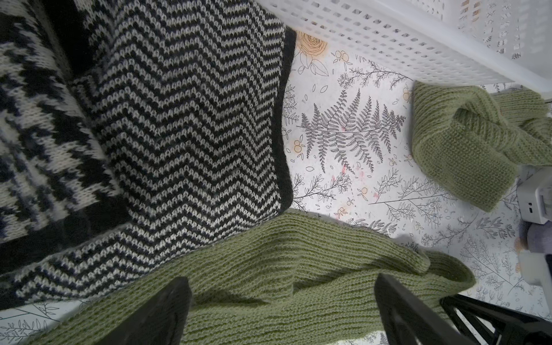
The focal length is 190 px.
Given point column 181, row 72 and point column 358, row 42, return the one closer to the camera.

Point column 181, row 72 is the nearer one.

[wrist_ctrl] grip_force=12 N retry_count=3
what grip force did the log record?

12 N

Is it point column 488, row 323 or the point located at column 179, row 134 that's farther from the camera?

Point column 488, row 323 is more distant.

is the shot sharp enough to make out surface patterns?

Yes, the patterns and textures are clear enough to make out.

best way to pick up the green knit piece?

Pinch a raised fold and lift gently.

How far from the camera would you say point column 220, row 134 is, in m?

Estimated at 0.160 m.

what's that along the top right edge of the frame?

It's part of a white plastic basket or bin with small holes in its side.

